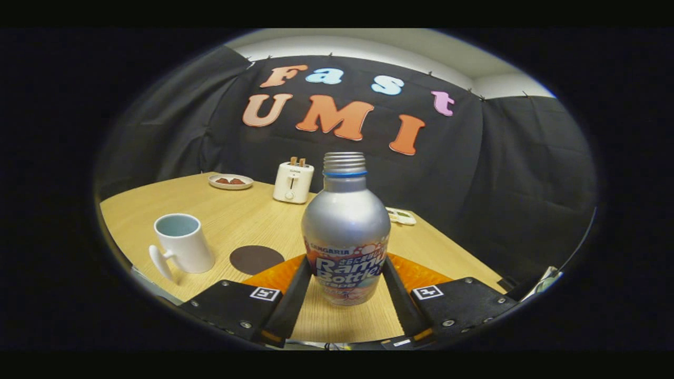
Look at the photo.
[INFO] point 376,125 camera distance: 83.7 centimetres.
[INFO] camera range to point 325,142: 86.9 centimetres.
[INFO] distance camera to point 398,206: 91.4 centimetres.
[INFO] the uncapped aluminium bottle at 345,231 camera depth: 10.2 centimetres.
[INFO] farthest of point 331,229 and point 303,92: Point 303,92.
